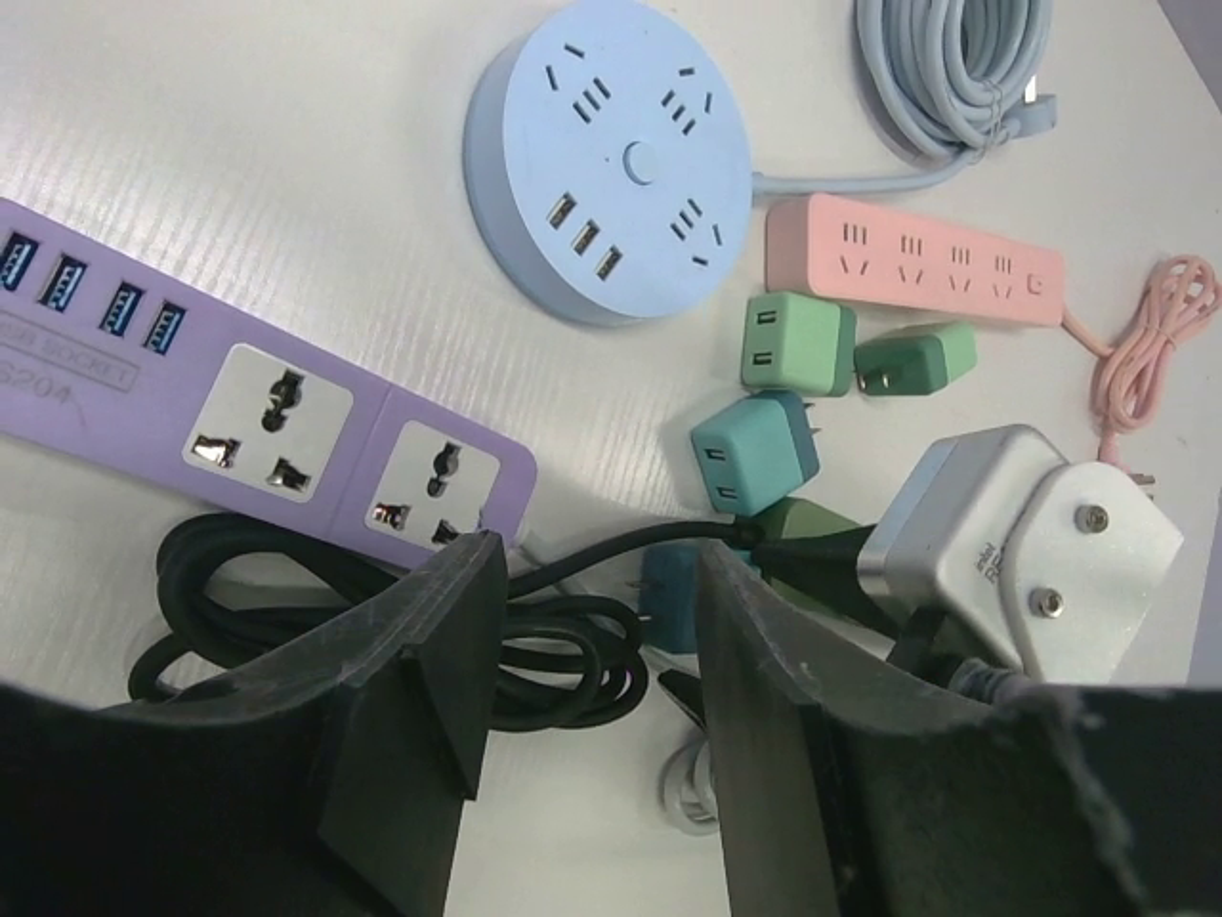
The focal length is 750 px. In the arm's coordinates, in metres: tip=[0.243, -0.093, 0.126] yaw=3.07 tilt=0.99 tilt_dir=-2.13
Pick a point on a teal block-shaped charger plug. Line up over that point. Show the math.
Teal block-shaped charger plug: pixel (757, 453)
Where the gripper would land: (431, 504)
Offset right in the image: about 0.138 m
Offset up in the image: about 0.013 m
Image right, in the arm's axes = (cos(yaw), sin(yaw)) = (cos(3.07), sin(3.07)) = (-0.997, 0.072)
Image up, in the arm's axes = (-sin(yaw), cos(yaw)) = (-0.072, -0.997)
Move = offset right * image right + offset up * image up = 0.138 * (-0.997, 0.072) + 0.013 * (-0.072, -0.997) = (-0.139, -0.003) m
New position = tip + move = (0.243, -0.093) + (-0.139, -0.003) = (0.104, -0.096) m
Distance to move = sqrt((-0.139)^2 + (-0.003)^2) = 0.139 m
Lined up before moving (within 0.02 m)? 0.139 >= 0.02, so no
